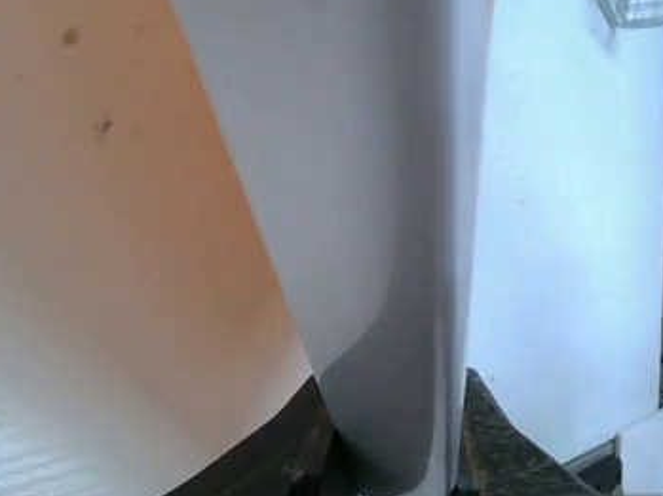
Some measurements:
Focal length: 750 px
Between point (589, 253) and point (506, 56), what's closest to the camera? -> Point (506, 56)
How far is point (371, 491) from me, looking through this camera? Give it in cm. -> 8.2 cm
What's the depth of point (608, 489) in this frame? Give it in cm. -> 53.8 cm
